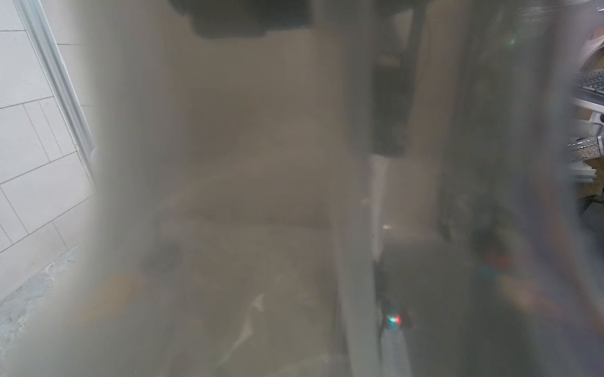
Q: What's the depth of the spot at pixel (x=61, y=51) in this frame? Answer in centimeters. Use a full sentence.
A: Measured from the camera, the spot at pixel (x=61, y=51) is 77.4 cm away.
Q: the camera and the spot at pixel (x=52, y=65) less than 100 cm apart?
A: Yes.
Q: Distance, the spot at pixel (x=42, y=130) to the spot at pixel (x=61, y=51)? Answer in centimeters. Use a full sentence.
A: The segment joining the spot at pixel (x=42, y=130) and the spot at pixel (x=61, y=51) has a length of 17.8 cm.
